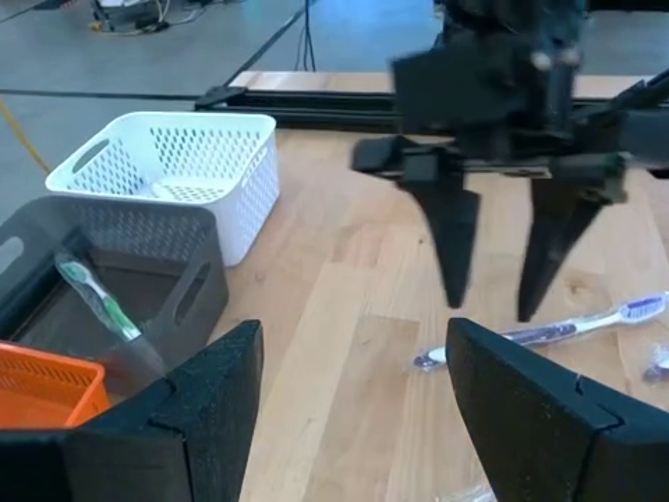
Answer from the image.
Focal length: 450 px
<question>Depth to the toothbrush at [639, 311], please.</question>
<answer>328 mm</answer>
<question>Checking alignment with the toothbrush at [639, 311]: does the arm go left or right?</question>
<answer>Right</answer>
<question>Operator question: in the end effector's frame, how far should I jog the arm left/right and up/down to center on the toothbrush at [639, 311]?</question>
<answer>230 mm to the right, then 96 mm down</answer>
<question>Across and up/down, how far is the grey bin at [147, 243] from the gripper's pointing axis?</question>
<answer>164 mm to the left, then 78 mm down</answer>
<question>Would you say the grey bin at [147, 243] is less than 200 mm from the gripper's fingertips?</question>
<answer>No</answer>
